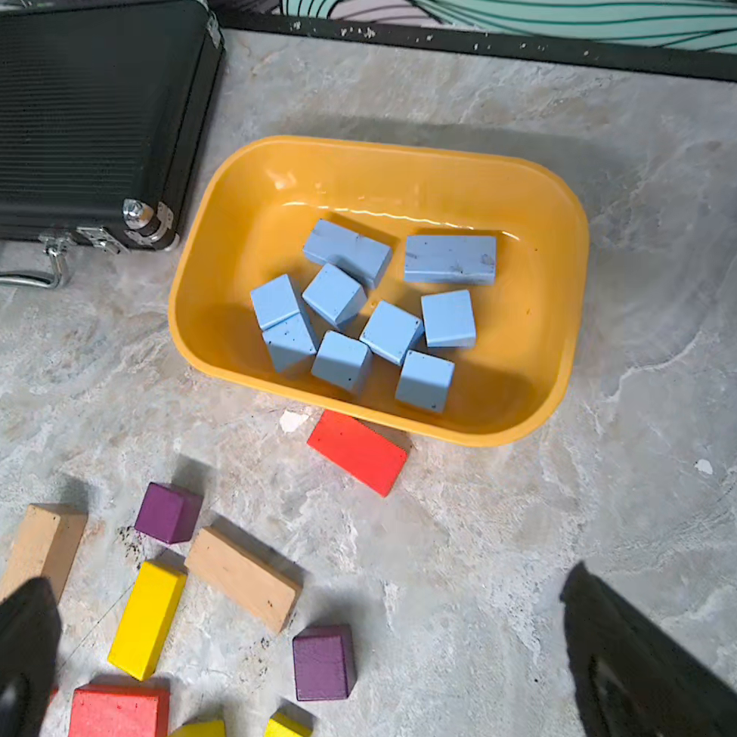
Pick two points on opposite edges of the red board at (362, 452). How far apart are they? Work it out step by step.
Real size ~ 5.9 cm
Opposite edges: (316, 424), (398, 475)
Size in the image = sqrt((398 - 316)**2 + (475 - 424)**2) = 97 px
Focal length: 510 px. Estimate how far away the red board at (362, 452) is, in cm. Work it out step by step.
Depth = focal length * real size / size in the image = 510 * 5.9 / 97 = 31.0 cm
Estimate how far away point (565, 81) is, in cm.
39.6
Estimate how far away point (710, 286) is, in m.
0.324
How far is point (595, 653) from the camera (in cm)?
8.7
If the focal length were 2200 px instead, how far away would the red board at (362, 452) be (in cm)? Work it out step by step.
Depth = focal length * real size / size in the image = 2200 * 5.9 / 97 = 133.8 cm
